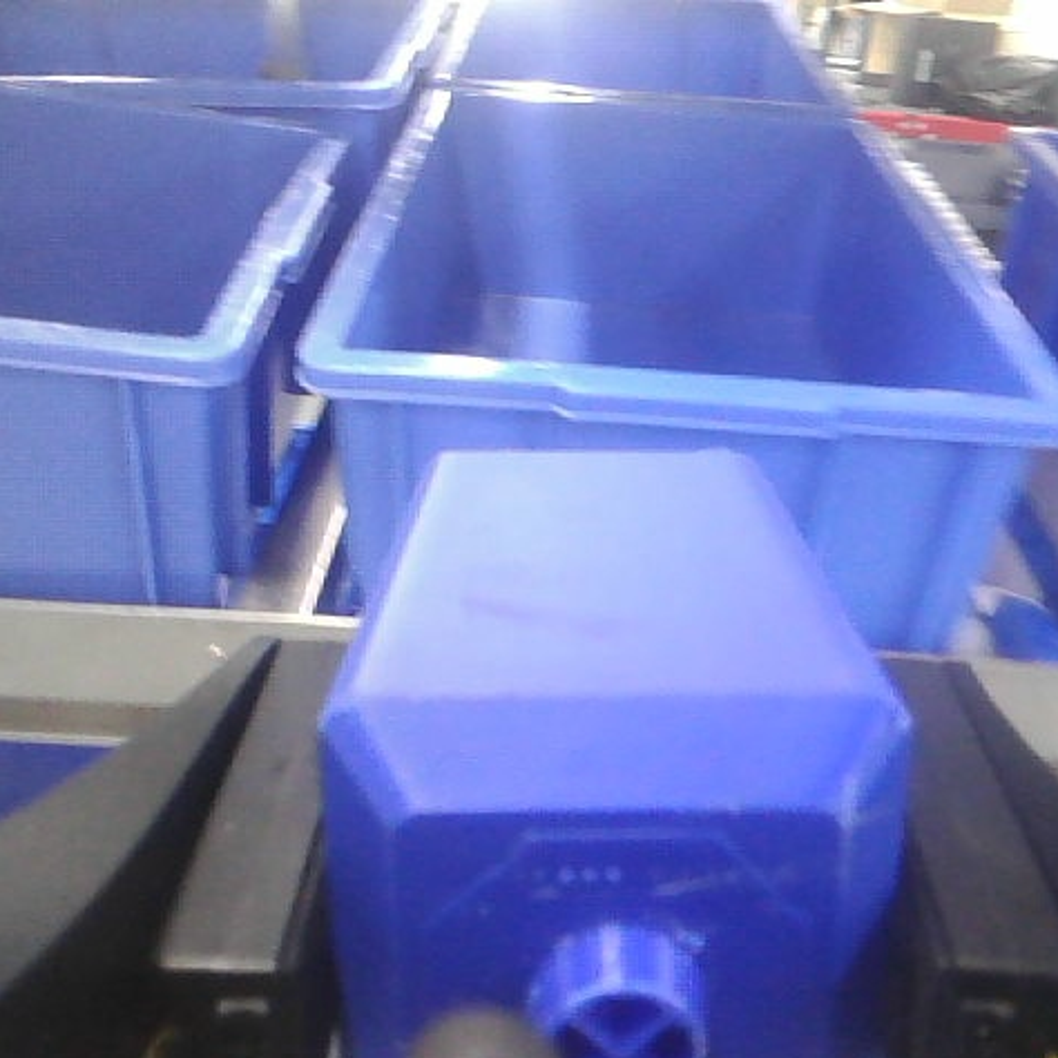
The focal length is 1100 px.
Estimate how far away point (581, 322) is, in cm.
88.3
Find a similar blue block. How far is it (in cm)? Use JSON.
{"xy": [606, 626], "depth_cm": 9.3}
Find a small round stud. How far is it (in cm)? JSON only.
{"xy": [623, 1005], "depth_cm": 7.7}
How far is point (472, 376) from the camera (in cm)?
44.6
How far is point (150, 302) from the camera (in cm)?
76.2
